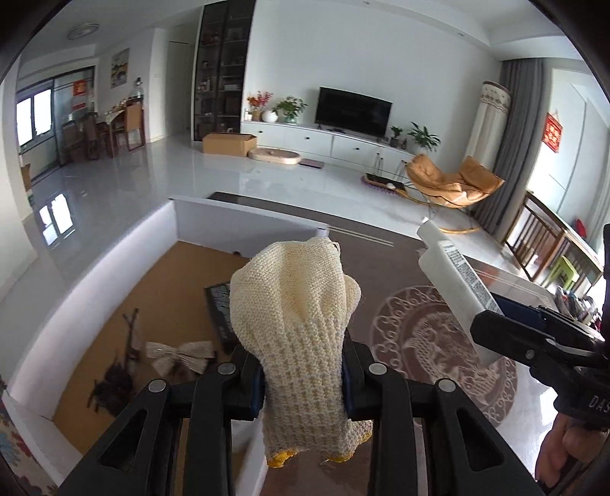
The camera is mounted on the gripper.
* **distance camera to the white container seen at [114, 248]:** 287 millimeters
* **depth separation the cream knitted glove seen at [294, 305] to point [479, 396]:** 157 millimeters
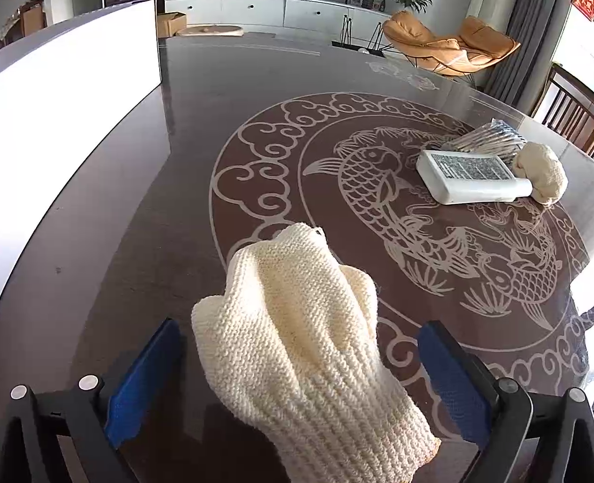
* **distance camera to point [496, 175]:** 187 millimeters
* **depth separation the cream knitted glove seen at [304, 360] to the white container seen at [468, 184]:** 97 millimeters
